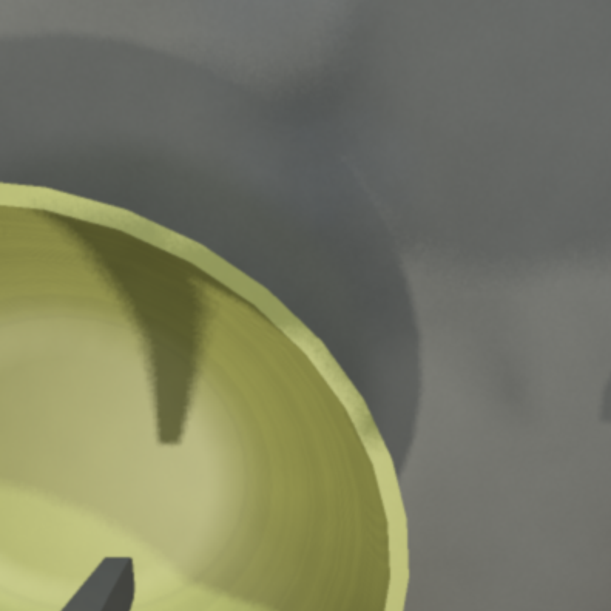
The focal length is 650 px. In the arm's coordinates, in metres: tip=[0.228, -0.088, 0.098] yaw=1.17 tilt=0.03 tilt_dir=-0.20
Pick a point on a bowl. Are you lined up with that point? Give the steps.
Bowl: pixel (85, 442)
Spot straight below the gripper: (376, 572)
Offset right in the image ≈ -0.056 m
Offset up in the image ≈ 0.010 m
Image right, in the arm's axes = (cos(yaw), sin(yaw)) = (cos(1.17), sin(1.17)) = (0.390, 0.921)
Image up, in the arm's axes = (-sin(yaw), cos(yaw)) = (-0.921, 0.390)
Move = offset right × image right + offset up × image up = -0.056 × (0.390, 0.921) + 0.010 × (-0.921, 0.390) = (-0.031, -0.048) m
Goal = tip + move = (0.228, -0.088) + (-0.031, -0.048) = (0.197, -0.136) m
Distance to move = √((-0.031)² + (-0.048)²) = 0.057 m
Lined up (within 0.02 m)? 0.057 ≥ 0.02, so no
